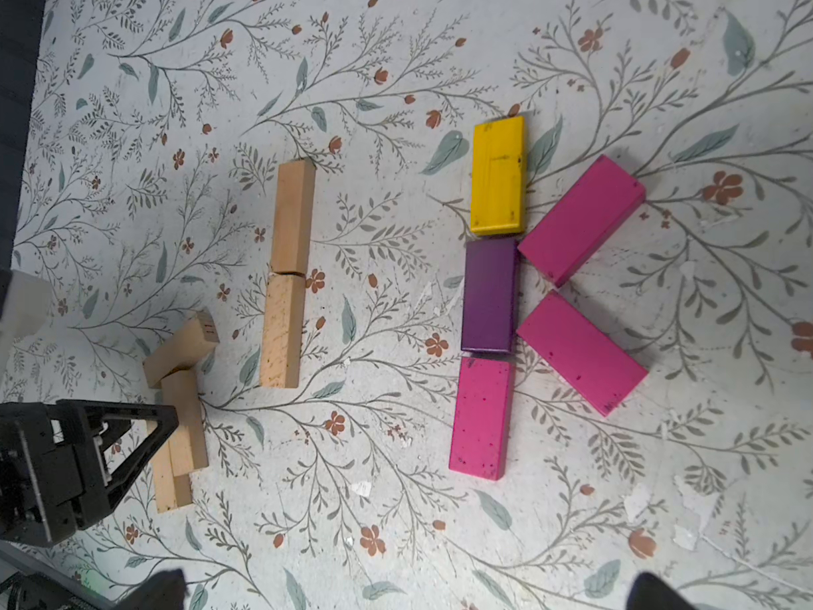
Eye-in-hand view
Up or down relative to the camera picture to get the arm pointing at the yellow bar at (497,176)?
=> The gripper should go up.
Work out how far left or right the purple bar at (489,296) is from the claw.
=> Maybe 4.4 cm right.
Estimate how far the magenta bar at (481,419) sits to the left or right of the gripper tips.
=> Just about 3.9 cm right.
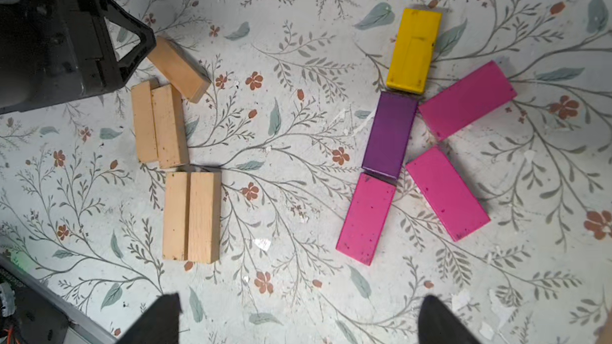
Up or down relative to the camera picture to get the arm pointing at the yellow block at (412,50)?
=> The gripper should go up.
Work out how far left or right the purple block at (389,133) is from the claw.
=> Maybe 6.7 cm right.
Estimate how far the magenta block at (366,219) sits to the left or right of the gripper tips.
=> Just about 4.9 cm right.
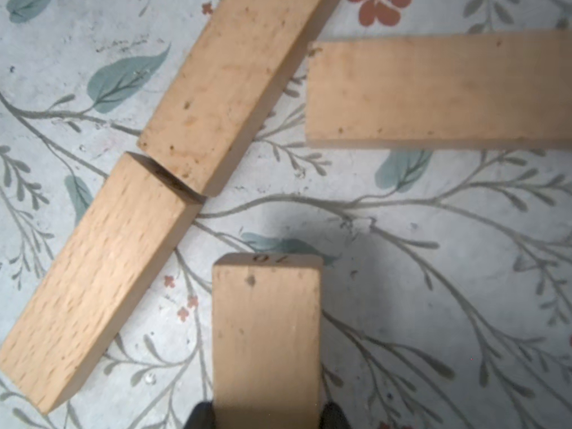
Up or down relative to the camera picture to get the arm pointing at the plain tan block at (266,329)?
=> The gripper should go up.
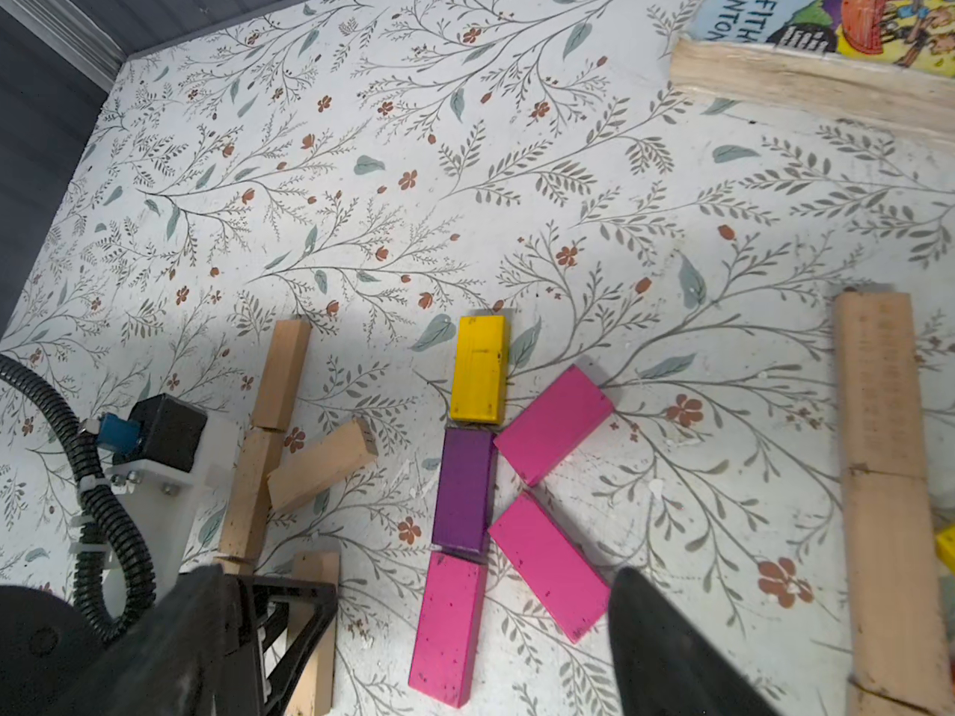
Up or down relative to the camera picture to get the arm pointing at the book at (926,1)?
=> The gripper should go up.
